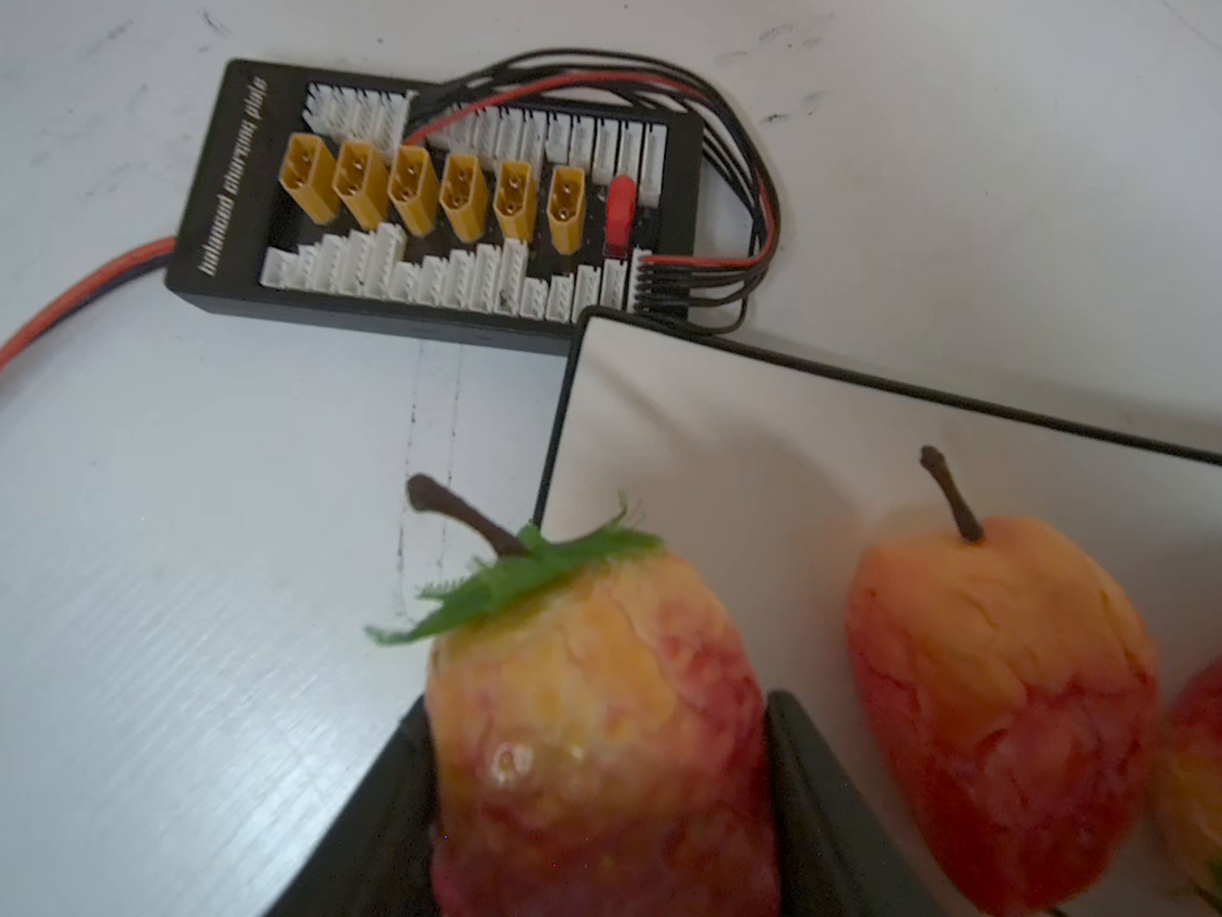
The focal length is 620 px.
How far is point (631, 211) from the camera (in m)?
0.17
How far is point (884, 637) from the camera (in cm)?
12.6
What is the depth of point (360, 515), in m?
0.17
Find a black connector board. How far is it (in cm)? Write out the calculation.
Location: (326, 257)
Endpoints: (193, 182), (694, 240)
Apparent size = sqrt((694 - 193)^2 + (240 - 182)^2) = 504 px
True size ≈ 13.8 cm
Depth = focal length * true size / apparent size = 620 * 13.8 / 504 = 17.0 cm
